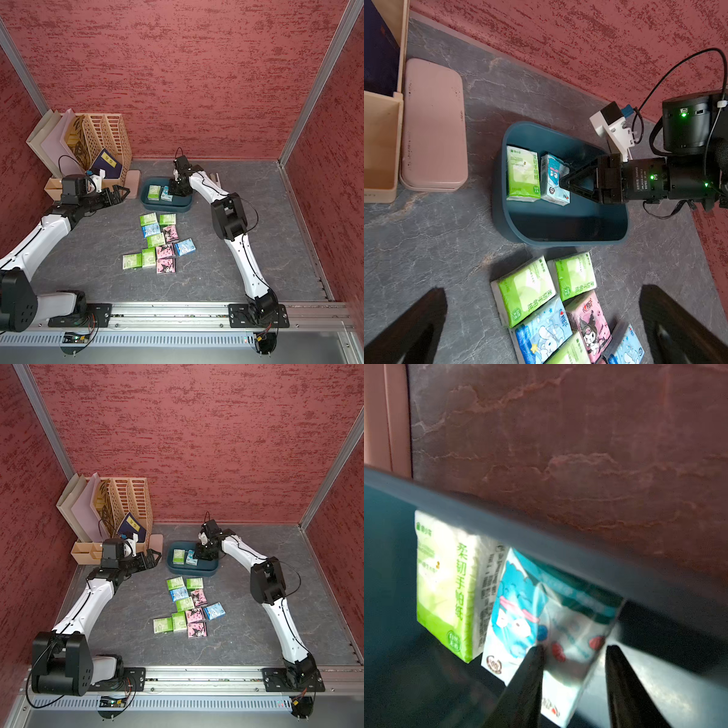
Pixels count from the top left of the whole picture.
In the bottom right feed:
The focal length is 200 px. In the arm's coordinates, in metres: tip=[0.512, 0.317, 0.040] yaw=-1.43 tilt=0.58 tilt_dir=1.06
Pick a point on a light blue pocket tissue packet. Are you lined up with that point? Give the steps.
Light blue pocket tissue packet: at (525, 616)
Spot straight below the gripper: (573, 658)
Gap right in the picture ≈ -0.018 m
Gap up in the picture ≈ 0.021 m
Picture right, in the arm's axes = (cos(yaw), sin(yaw)) = (cos(-1.43), sin(-1.43)) = (0.140, -0.990)
Picture up, in the arm's axes = (-sin(yaw), cos(yaw)) = (0.990, 0.140)
Move = gap right · picture right + gap up · picture up = -0.018 · (0.140, -0.990) + 0.021 · (0.990, 0.140) = (0.018, 0.021) m
Target = tip + move = (0.512, 0.317) + (0.018, 0.021) = (0.530, 0.338) m
Distance to move = √(0.018² + 0.021²) = 0.028 m
Lined up (within 0.02 m)? 0.028 ≥ 0.02, so no
